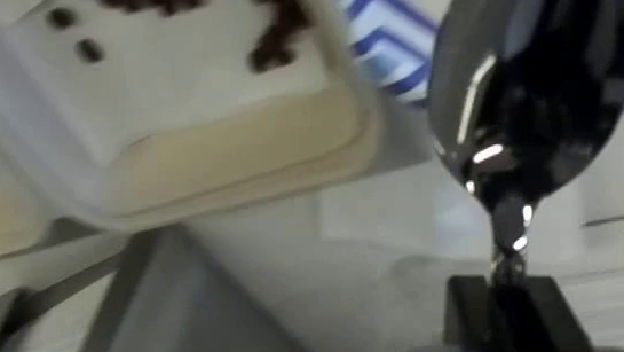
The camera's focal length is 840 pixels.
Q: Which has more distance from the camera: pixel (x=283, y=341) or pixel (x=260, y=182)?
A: pixel (x=283, y=341)
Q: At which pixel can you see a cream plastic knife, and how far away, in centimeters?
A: no cream plastic knife in view
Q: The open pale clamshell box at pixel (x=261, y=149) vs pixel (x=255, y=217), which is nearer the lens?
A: the open pale clamshell box at pixel (x=261, y=149)
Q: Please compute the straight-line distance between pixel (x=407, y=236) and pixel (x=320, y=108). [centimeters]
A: approximately 8.2 centimetres
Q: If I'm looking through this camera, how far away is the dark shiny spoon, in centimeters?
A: approximately 14.1 centimetres
